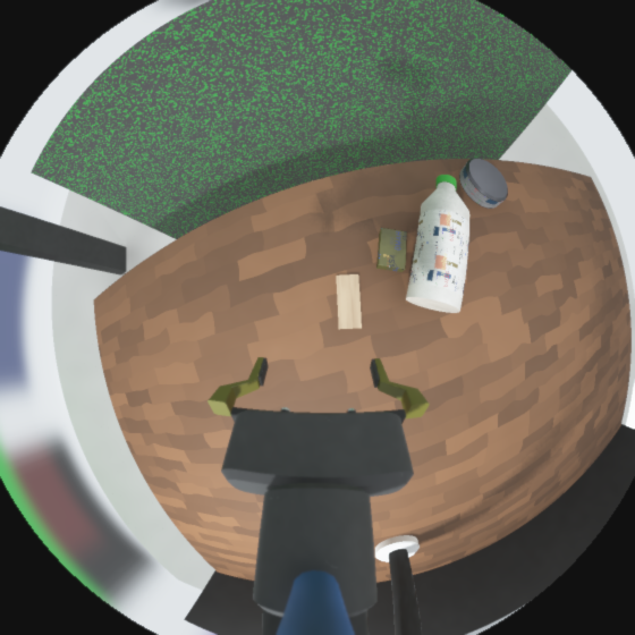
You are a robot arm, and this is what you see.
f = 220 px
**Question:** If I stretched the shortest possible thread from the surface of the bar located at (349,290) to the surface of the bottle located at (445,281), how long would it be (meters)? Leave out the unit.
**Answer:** 0.057

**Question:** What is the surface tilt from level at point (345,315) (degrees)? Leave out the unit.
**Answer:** 0

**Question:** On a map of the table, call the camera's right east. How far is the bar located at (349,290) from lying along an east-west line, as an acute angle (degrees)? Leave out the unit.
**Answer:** 87

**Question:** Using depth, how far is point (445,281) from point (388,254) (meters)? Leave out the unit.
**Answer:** 0.082

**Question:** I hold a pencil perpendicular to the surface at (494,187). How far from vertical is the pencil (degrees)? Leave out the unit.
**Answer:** 0

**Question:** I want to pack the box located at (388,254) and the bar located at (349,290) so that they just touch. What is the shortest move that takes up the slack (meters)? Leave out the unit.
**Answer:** 0.025

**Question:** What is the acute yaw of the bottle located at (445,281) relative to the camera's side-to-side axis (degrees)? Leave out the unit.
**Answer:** 75

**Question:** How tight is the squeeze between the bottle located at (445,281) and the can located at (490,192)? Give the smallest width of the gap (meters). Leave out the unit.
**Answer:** 0.038

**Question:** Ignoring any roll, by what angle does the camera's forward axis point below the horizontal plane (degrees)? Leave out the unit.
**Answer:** 83

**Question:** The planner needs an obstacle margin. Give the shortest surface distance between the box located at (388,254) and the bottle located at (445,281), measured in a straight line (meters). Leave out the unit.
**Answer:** 0.008

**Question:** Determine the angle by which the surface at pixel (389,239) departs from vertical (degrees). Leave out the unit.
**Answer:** 90

